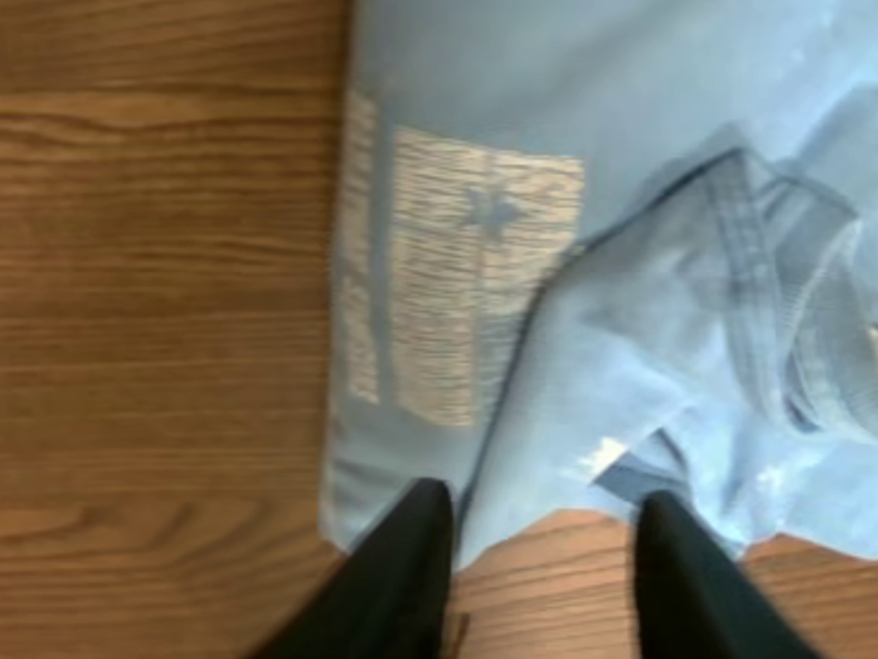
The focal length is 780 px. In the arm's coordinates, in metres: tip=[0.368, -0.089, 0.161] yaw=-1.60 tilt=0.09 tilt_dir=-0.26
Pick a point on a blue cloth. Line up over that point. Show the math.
Blue cloth: at (702, 108)
Where the gripper would land: (537, 206)
Error right in the image ≈ 0.045 m
Error up in the image ≈ 0.025 m
Image right, in the arm's axes = (cos(yaw), sin(yaw)) = (cos(-1.60), sin(-1.60)) = (-0.029, -1.000)
Image up, in the arm's axes = (-sin(yaw), cos(yaw)) = (1.000, -0.029)
Move = error right × image right + error up × image up = 0.045 × (-0.029, -1.000) + 0.025 × (1.000, -0.029) = (0.024, -0.046) m
Target = tip + move = (0.368, -0.089) + (0.024, -0.046) = (0.392, -0.135) m
Distance to move = √(0.024² + (-0.046)²) = 0.052 m
Lined up before moving (within 0.02 m)? 0.052 ≥ 0.02, so no
